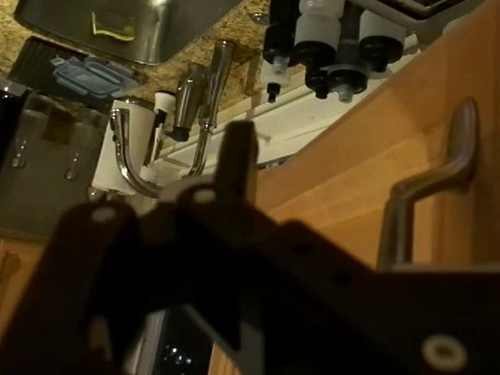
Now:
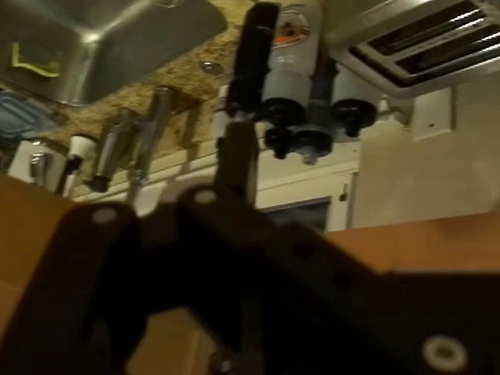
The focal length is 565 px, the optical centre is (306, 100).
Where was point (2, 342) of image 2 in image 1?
on the gripper
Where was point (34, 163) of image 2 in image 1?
[114, 122]
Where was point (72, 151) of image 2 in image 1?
[157, 106]
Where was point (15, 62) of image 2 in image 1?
[95, 29]
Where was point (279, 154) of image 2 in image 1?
[321, 94]
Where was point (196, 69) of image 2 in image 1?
[247, 21]
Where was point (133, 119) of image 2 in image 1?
[201, 73]
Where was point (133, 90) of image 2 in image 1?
[197, 46]
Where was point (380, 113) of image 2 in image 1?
[408, 46]
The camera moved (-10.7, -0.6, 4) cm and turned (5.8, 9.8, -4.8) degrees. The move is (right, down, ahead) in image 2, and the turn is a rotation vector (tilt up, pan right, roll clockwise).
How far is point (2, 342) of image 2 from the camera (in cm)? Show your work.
In image 1: it moves with the camera, so can't triangulate
Depth ≈ 7.9 cm
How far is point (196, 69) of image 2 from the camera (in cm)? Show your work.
In image 1: (247, 21)
Lens distortion: small
Corrected for the turn = (247, 21) rotated by (-5.8, -9.8, 4.8) degrees = (152, 68)
Shift in x = 152 - 196 = -44 px
Pixels from centre = 152 - 306 = -154 px
Depth = (focal length · move right - pixels from centre · move ahead) / shift = (565 · (-10.7) - (-154) · 4) / (-44) = (-6045.5 - (-616)) / (-44) = -5429.5 / (-44) = 123.4 cm
